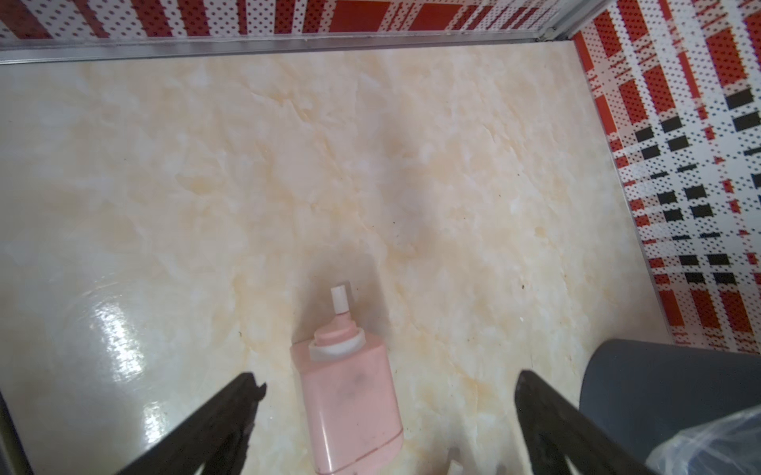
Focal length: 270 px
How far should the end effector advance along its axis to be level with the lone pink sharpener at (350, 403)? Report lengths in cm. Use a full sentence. The axial distance from the jaws to the lone pink sharpener is 3.1 centimetres.
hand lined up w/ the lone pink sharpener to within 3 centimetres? No.
